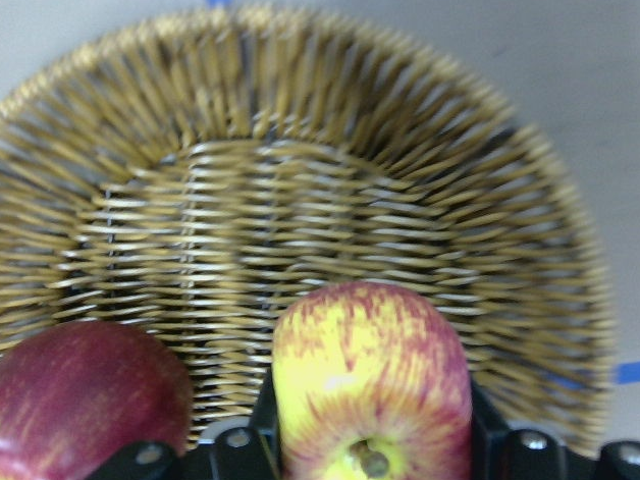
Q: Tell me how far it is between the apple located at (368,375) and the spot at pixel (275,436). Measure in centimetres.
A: 2.8 centimetres
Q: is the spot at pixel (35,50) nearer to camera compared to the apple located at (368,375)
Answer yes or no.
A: no
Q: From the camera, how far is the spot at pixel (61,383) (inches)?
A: 6.3 inches
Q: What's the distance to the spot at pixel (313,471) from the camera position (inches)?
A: 4.9 inches
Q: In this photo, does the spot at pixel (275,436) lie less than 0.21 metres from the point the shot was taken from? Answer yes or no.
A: yes
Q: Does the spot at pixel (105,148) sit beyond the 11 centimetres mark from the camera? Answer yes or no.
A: yes
